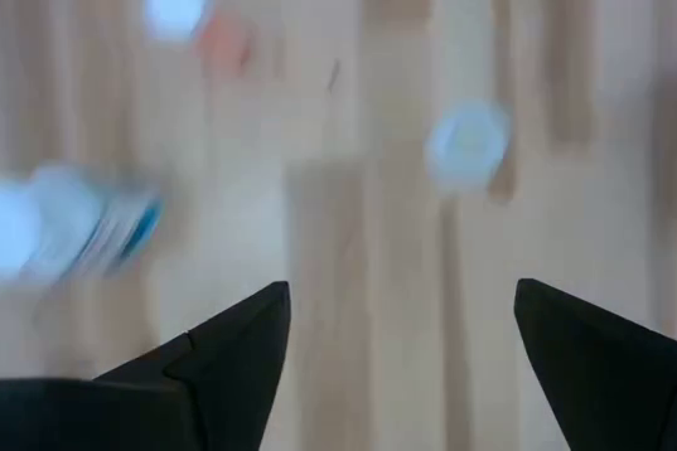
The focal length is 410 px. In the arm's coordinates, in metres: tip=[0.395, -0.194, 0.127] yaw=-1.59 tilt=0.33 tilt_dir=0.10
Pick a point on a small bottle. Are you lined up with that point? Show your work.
Small bottle: pixel (52, 226)
Spot straight below the gripper: (392, 255)
Error right in the picture ≈ -0.144 m
Error up in the picture ≈ 0.019 m
Picture right, in the arm's axes = (cos(yaw), sin(yaw)) = (cos(-1.59), sin(-1.59)) = (-0.019, -1.000)
Picture up, in the arm's axes = (-sin(yaw), cos(yaw)) = (1.000, -0.019)
Move = error right · picture right + error up · picture up = -0.144 · (-0.019, -1.000) + 0.019 · (1.000, -0.019) = (0.022, 0.144) m
Target = tip + move = (0.395, -0.194) + (0.022, 0.144) = (0.417, -0.050) m
Distance to move = √(0.022² + 0.144²) = 0.146 m
Lined up (within 0.02 m)? 0.146 ≥ 0.02, so no
